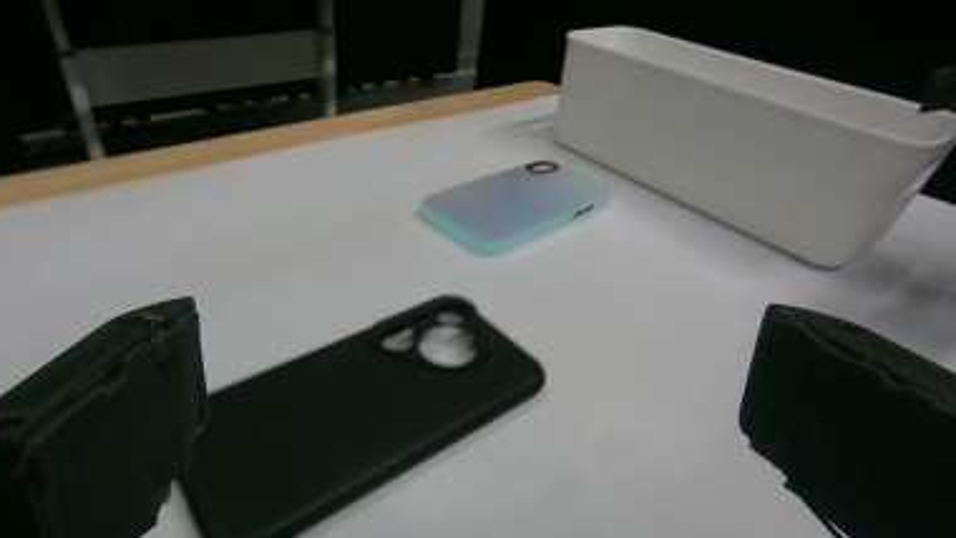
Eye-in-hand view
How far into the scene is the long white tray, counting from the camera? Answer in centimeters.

36.2 cm

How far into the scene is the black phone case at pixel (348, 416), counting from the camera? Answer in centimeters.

22.9 cm

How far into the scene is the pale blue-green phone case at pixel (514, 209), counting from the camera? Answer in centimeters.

38.4 cm

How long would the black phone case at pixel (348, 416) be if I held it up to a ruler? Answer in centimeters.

15.9 cm

